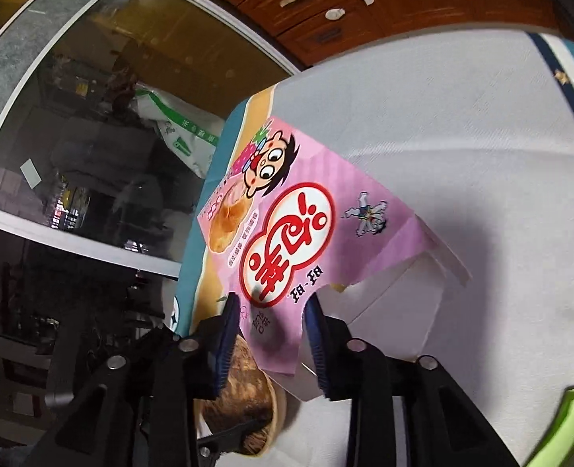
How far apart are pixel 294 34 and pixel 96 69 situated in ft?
4.206

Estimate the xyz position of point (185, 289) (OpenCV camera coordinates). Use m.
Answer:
(-0.128, 0.072, 0.287)

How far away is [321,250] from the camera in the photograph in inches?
4.88

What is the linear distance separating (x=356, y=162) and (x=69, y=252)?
63.6 centimetres

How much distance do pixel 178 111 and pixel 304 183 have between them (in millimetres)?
761

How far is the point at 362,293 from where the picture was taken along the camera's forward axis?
14.2cm

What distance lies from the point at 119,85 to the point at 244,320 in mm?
1552

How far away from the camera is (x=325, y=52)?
0.833 meters

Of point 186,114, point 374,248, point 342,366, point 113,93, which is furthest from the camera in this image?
point 113,93

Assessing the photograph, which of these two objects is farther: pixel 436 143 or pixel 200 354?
pixel 436 143

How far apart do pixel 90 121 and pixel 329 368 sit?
137.8 cm

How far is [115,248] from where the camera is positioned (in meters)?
0.474

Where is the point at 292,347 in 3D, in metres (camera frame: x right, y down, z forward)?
(0.003, 0.060, 0.119)

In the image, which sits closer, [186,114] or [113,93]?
[186,114]

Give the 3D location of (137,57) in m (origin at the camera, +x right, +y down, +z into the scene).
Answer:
(-0.613, -0.750, 0.682)

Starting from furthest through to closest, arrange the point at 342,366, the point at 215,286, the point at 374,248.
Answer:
the point at 215,286 > the point at 374,248 > the point at 342,366

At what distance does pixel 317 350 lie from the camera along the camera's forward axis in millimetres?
84

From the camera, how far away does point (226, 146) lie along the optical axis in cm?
31.3

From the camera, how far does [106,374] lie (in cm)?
5.5

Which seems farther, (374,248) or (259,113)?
(259,113)

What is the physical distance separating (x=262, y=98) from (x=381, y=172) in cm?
21.5

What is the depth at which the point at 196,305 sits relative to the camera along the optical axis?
0.857 ft

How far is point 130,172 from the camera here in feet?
3.265
